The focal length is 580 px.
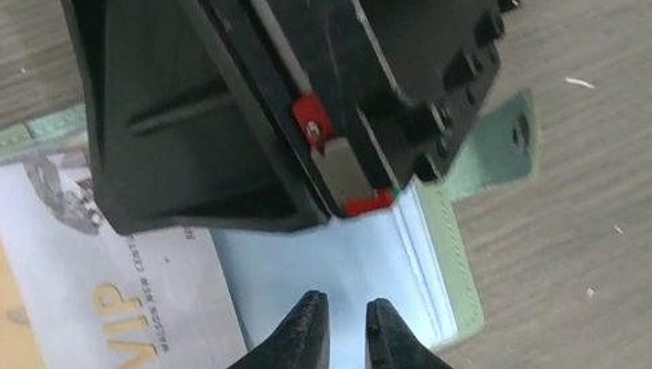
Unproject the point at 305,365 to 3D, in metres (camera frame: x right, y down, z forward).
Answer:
(-0.003, 0.031, 0.095)

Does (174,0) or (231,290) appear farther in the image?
(231,290)

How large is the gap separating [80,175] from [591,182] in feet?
0.505

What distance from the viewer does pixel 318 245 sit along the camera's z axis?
169 mm

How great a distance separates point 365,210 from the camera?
79mm

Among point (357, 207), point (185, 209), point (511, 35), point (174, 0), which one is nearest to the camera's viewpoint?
point (357, 207)

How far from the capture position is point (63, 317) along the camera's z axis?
0.511 feet

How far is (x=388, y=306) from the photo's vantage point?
134 mm

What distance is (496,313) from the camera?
0.609 ft

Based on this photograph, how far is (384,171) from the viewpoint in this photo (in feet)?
0.242

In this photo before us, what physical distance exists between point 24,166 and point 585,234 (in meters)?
0.169

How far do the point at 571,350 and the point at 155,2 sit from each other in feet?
0.555

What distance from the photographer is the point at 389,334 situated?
4.33 inches

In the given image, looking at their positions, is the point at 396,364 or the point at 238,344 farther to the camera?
the point at 238,344

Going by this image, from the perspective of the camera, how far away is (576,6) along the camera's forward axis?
0.180m

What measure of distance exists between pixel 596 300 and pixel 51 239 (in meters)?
0.171

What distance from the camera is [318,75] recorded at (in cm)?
7.0

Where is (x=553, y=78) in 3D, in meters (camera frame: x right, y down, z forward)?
(0.071, -0.033, 0.181)

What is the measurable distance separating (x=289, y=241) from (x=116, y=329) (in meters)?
0.054

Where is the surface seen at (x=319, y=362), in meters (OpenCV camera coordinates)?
(-0.001, 0.037, 0.116)

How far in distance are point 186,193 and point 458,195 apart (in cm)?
8.7

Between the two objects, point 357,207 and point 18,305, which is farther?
point 18,305

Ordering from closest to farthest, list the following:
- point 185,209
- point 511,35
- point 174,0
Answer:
1. point 174,0
2. point 185,209
3. point 511,35
